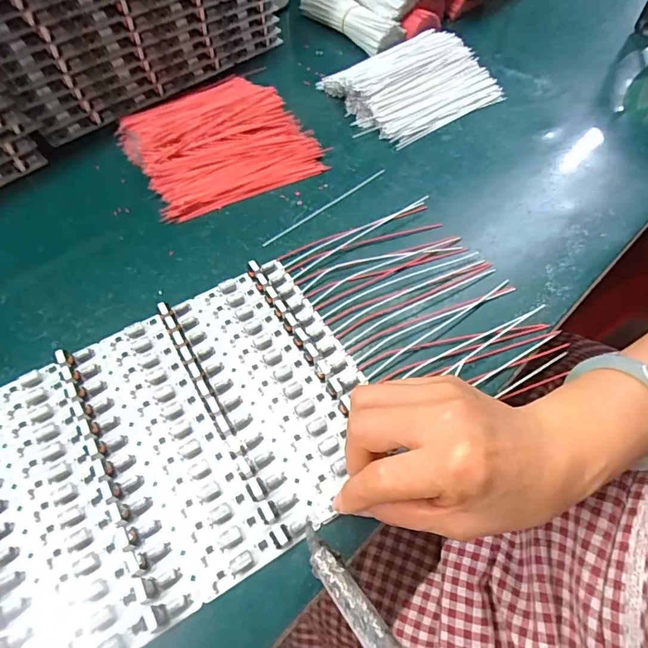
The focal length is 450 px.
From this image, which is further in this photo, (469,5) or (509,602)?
(469,5)

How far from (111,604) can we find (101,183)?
1.149ft

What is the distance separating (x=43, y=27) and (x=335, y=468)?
434mm

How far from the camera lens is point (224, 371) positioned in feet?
1.040

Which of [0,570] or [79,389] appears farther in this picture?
[79,389]

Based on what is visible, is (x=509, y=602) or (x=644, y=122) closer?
(x=509, y=602)

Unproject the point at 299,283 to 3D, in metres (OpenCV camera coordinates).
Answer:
(-0.019, -0.032, 0.360)

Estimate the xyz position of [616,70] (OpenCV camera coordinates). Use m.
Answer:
(0.337, -0.291, 0.521)

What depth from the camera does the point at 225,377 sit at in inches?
12.39

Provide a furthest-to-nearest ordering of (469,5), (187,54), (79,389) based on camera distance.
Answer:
(469,5)
(187,54)
(79,389)

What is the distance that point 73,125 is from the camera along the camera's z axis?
1.481ft

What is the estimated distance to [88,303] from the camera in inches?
13.88

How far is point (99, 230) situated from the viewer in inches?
15.58

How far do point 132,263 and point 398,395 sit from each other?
0.254 m

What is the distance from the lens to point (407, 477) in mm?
215

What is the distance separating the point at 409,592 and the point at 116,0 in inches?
21.87

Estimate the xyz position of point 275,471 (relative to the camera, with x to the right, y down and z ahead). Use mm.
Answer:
(-30, 92, 281)

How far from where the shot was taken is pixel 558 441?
23.5 centimetres

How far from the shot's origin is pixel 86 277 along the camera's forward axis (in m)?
0.365

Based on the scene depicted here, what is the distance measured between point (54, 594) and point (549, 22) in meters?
0.734

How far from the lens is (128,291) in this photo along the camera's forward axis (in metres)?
0.360

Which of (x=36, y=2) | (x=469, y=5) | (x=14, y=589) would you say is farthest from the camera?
(x=469, y=5)

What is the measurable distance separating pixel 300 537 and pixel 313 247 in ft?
0.722
